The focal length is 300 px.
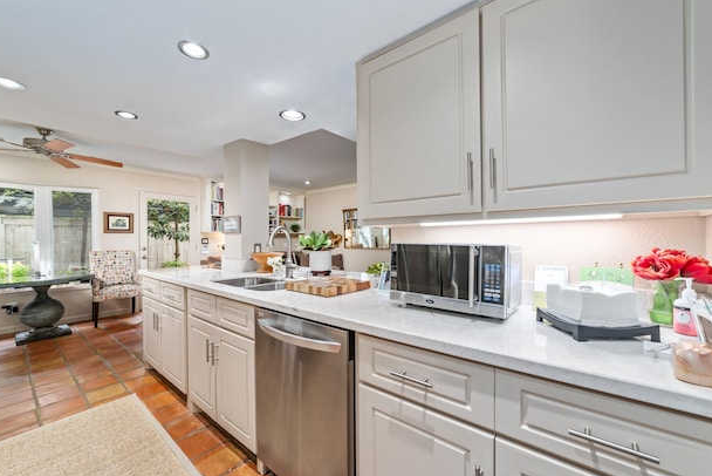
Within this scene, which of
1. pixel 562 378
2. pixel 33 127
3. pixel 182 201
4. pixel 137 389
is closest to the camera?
pixel 562 378

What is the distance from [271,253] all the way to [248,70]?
1.56 m

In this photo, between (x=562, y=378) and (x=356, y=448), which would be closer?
(x=562, y=378)

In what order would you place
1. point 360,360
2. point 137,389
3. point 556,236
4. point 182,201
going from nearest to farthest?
point 360,360 → point 556,236 → point 137,389 → point 182,201

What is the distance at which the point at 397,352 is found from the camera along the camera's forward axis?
1.05 m

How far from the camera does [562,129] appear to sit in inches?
40.5

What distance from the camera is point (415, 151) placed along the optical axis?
1.38 meters

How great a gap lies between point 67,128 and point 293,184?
4009mm

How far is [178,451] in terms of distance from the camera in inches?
68.4

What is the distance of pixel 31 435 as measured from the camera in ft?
6.19

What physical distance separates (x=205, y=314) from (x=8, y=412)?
1.69 metres

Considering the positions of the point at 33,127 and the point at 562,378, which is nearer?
the point at 562,378

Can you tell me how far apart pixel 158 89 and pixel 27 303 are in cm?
394

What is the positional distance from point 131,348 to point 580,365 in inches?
162

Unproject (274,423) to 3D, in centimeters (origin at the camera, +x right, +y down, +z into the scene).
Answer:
(-40, 91, 146)

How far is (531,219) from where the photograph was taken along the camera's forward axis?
1269 mm

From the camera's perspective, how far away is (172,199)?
5.21 m

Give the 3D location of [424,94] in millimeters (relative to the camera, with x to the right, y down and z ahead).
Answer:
(314, -654, 1350)

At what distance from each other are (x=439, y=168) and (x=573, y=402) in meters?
0.94

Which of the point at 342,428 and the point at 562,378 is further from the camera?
the point at 342,428

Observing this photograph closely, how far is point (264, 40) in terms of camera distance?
1.51 meters

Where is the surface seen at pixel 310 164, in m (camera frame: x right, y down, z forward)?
(-0.72, -1.17, 4.76)

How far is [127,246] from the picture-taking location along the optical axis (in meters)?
4.75
